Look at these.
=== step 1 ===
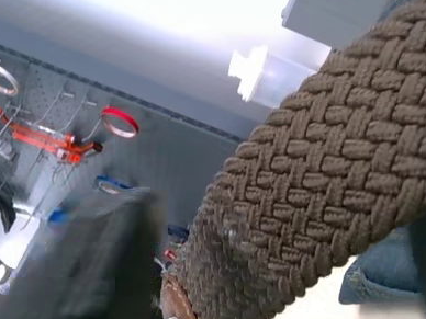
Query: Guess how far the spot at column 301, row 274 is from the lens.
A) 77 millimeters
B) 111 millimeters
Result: A
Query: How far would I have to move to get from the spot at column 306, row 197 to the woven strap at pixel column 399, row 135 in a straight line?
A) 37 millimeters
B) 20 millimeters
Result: B
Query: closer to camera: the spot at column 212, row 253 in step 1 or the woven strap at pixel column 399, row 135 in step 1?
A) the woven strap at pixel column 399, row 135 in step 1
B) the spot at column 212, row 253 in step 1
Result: A
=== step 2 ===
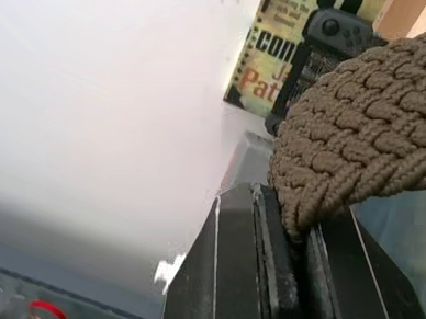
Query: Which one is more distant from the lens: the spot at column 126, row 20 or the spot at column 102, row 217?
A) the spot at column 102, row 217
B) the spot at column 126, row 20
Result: A
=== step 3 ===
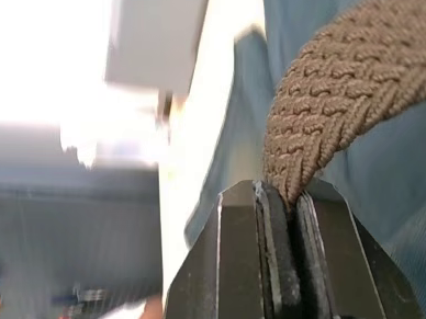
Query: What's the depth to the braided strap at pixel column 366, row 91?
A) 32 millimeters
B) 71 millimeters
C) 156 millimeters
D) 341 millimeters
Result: B
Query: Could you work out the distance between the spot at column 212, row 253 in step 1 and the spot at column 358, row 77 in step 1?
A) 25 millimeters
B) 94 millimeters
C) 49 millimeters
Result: C
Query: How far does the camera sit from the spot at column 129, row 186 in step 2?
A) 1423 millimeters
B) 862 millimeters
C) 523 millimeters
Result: B
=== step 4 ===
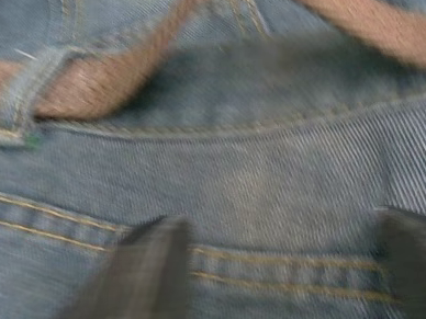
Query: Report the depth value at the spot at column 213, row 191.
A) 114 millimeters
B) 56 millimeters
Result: A
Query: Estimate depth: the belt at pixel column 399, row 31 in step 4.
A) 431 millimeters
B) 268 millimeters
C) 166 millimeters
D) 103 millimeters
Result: D
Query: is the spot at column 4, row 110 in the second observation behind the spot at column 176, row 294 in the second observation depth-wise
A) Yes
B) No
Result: A
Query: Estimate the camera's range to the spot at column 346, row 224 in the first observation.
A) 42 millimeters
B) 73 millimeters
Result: B
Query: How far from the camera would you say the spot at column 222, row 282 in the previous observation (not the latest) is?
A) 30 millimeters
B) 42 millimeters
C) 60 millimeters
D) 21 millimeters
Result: C
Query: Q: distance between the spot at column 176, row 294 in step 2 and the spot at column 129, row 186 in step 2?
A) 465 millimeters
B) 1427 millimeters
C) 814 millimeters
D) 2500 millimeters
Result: C
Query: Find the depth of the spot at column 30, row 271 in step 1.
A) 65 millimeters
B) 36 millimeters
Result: A
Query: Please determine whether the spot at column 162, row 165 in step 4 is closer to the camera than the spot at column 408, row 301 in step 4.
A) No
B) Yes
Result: A
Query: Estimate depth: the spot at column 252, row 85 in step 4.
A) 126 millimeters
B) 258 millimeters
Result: A
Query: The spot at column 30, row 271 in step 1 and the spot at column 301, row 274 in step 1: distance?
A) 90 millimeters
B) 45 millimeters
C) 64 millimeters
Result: B
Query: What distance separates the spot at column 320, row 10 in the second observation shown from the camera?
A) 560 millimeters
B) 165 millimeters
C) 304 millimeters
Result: A
